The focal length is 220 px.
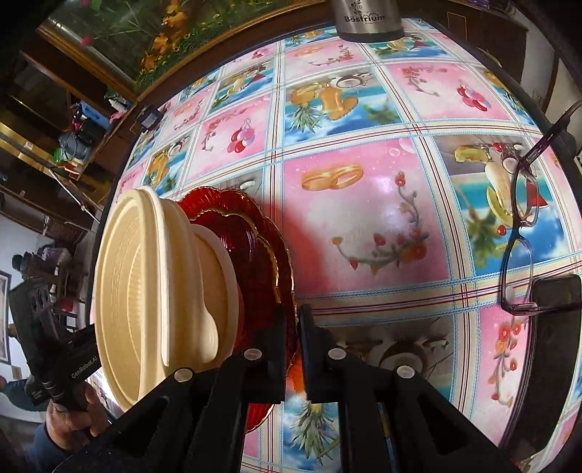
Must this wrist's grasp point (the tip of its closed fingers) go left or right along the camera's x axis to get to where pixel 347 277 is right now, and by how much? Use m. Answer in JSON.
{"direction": "right", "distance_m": 0.042}

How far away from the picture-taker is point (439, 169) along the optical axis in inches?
5.69

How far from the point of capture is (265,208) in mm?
201

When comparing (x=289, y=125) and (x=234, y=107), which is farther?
(x=234, y=107)

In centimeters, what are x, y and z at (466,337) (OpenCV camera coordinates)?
(12.1, 5.8, 10.7)

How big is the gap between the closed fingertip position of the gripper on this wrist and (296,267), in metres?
0.05

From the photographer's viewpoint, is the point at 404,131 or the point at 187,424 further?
the point at 404,131

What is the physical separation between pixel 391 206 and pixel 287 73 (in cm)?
28.0

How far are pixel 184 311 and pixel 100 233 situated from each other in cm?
51.5

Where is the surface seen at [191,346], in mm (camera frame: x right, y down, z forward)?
(-39, 39, 80)

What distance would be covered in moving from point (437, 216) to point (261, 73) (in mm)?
365

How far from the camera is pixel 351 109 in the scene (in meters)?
0.20

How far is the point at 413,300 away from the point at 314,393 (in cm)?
10.4

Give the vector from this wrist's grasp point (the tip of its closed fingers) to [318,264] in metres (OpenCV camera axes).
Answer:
(0.022, -0.027, 0.038)

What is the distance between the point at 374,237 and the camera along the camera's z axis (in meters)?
0.15

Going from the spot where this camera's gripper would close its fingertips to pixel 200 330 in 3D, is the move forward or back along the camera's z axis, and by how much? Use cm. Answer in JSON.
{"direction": "back", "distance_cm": 4.5}

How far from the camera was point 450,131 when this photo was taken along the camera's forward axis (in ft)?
0.48

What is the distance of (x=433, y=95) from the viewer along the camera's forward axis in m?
0.16

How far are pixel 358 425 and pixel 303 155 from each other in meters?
0.21

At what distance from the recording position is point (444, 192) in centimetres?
13.9

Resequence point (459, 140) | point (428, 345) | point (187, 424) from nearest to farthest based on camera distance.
1. point (187, 424)
2. point (428, 345)
3. point (459, 140)

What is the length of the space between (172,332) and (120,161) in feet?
5.91

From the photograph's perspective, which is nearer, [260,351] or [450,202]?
[260,351]

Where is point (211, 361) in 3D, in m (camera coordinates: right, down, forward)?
(-0.032, 0.047, 0.083)

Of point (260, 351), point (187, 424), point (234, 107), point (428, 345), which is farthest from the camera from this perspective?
point (234, 107)

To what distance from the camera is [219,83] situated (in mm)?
353

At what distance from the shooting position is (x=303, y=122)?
216mm
